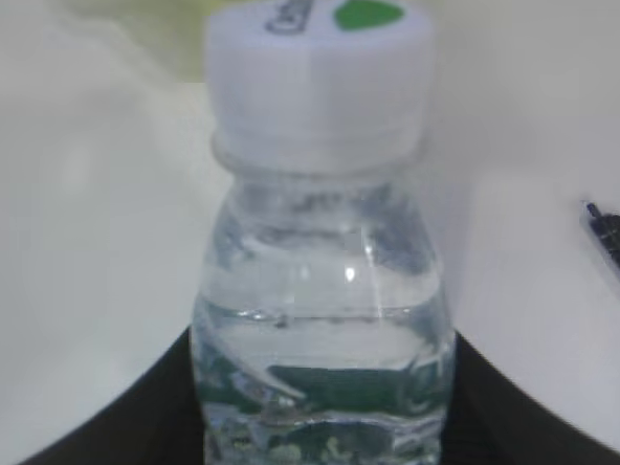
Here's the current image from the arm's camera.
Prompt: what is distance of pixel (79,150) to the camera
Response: 12 inches

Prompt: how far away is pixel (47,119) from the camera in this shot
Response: 12 inches

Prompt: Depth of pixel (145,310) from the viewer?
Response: 11 inches

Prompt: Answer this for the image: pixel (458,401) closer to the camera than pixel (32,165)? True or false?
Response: True

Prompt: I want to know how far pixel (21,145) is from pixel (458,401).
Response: 12 inches

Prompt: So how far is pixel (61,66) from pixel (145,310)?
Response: 6 inches

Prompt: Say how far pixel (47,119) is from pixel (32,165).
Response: 1 inch

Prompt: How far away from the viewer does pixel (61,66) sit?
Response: 12 inches

